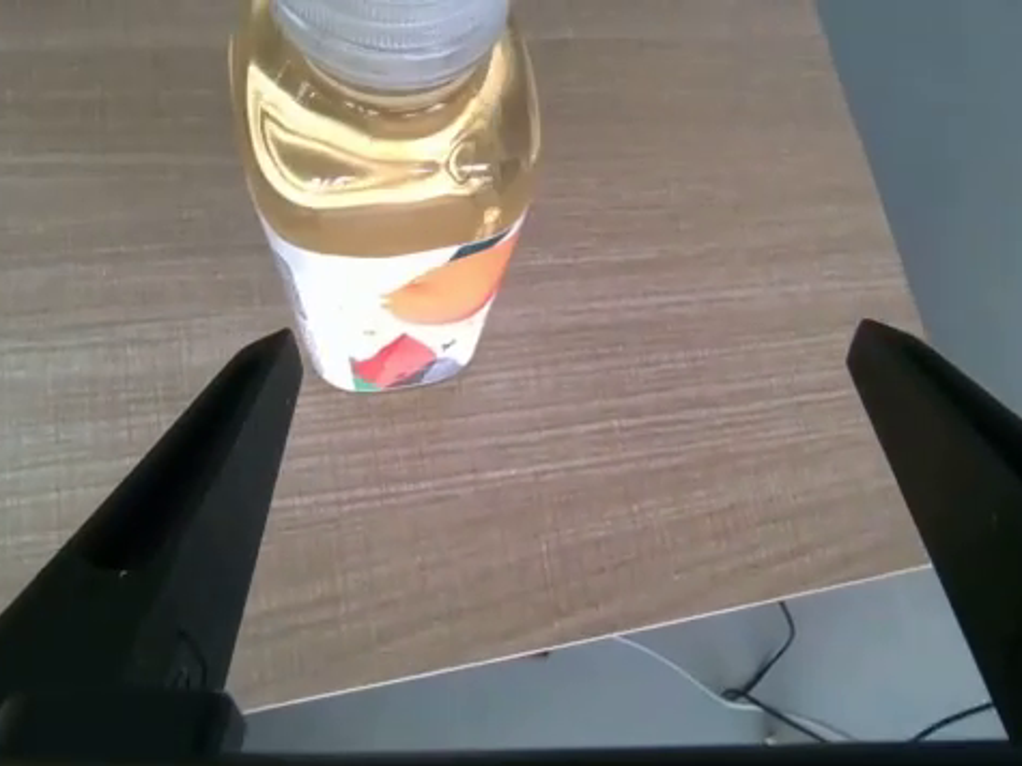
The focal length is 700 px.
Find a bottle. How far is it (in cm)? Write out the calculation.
Pixel: (386, 194)
Endpoints: (252, 195), (530, 195)
Apparent span = 530 - 252 = 278 px
Physical span ≈ 5.3 cm
Depth = focal length * physical span / apparent span = 700 * 5.3 / 278 = 13.3 cm
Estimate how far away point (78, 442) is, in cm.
23.7
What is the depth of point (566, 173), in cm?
30.2
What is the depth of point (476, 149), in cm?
12.7
